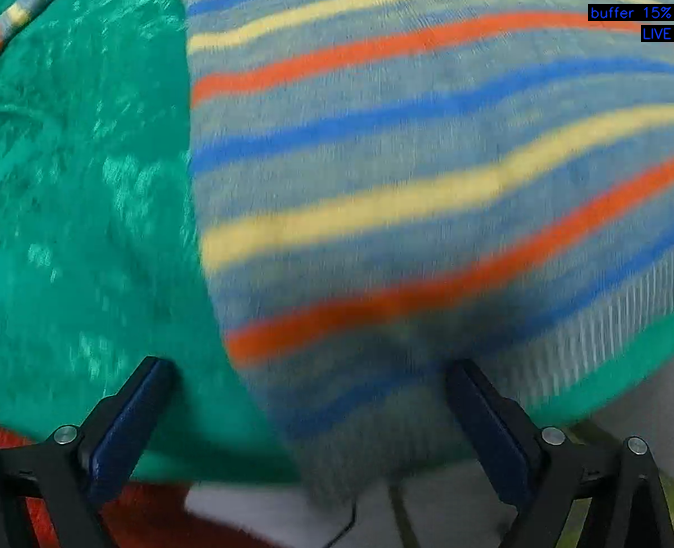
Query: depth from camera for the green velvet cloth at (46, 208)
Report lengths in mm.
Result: 121 millimetres.
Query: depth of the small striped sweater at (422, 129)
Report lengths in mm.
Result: 109 millimetres.
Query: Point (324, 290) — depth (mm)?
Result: 108 millimetres.
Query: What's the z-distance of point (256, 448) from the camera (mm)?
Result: 107 millimetres.
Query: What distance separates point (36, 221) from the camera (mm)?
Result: 121 millimetres.
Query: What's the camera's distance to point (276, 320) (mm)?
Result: 108 millimetres.
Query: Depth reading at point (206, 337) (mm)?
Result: 110 millimetres.
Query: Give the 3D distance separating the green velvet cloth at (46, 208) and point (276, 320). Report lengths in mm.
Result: 130 millimetres.
